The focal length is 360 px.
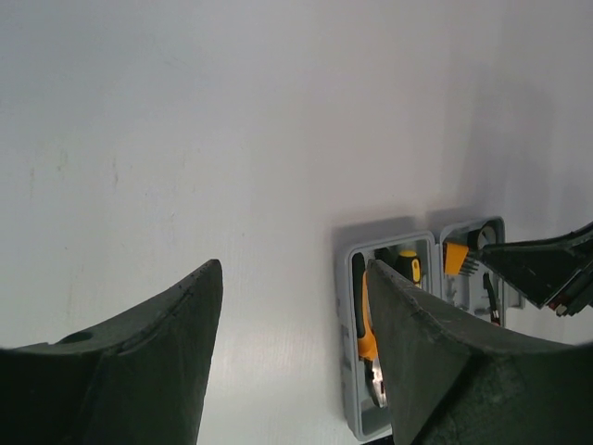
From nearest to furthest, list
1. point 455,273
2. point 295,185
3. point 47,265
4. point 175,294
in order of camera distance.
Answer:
1. point 175,294
2. point 47,265
3. point 295,185
4. point 455,273

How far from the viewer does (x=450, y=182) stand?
42.9 centimetres

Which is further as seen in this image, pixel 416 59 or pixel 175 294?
pixel 416 59

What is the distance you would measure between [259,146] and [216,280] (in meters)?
0.190

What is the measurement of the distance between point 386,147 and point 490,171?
0.181 m

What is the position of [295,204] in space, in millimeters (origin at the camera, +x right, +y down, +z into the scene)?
(-4, -17, 327)

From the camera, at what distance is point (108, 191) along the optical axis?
9.95 inches

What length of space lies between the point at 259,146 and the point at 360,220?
0.129 m

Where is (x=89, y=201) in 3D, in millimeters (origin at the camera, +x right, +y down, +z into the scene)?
(-145, -15, 247)

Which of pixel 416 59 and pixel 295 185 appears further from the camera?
pixel 416 59

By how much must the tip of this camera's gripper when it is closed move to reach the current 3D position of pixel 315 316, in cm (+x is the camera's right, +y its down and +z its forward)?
(1.8, 7.1, 19.6)

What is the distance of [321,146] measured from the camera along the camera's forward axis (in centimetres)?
33.8

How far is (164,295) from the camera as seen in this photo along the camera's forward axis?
105 millimetres

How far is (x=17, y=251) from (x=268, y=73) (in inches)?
8.92

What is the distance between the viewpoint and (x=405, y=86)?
385 mm

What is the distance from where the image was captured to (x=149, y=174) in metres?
0.265

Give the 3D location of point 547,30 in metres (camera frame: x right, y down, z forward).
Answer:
(0.356, -0.277, 0.512)

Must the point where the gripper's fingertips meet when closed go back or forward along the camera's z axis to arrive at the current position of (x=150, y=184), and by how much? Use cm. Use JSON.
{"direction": "forward", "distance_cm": 11.7}

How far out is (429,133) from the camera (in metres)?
0.407

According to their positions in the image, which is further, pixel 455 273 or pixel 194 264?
pixel 455 273

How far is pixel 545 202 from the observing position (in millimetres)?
537

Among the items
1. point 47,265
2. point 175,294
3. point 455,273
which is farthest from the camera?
point 455,273

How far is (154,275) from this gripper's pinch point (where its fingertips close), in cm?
16.4

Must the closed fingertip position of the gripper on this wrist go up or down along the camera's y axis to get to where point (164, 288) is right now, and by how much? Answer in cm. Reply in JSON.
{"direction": "down", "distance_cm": 3.2}

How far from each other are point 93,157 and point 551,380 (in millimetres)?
274

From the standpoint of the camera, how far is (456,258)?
0.417m
